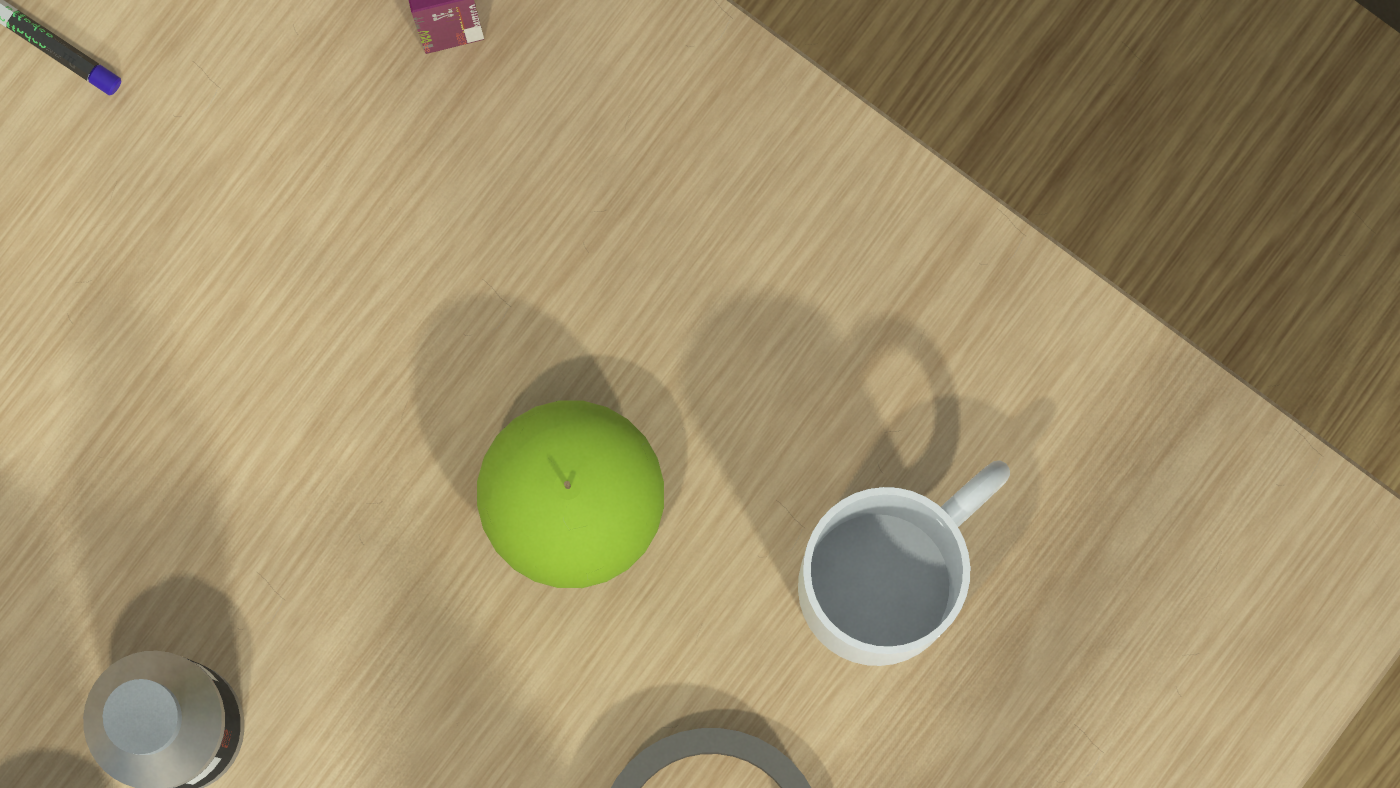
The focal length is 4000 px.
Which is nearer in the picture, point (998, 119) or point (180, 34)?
point (180, 34)

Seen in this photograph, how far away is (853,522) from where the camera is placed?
1719mm

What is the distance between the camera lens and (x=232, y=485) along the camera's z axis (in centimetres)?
172.5

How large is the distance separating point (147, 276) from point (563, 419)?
20.6 centimetres

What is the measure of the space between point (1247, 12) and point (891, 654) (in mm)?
888

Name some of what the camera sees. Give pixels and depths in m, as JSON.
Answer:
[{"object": "mug", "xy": [890, 569], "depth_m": 1.716}]

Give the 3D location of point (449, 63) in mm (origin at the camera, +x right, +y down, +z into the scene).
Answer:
(-109, -144, 1747)

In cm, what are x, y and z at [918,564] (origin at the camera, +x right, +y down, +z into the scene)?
(9.4, 7.3, 171.6)

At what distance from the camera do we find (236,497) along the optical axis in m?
1.72

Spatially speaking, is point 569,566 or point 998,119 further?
point 998,119

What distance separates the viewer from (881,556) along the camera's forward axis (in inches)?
67.59

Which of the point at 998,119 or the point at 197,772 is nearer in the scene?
the point at 197,772

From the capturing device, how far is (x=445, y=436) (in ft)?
5.67

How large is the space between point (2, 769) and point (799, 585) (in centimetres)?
35.0

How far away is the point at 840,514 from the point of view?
1.65m

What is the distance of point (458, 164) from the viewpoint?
174.1 cm

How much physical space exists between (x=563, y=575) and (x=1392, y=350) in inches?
34.00

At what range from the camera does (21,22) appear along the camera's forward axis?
5.709 ft
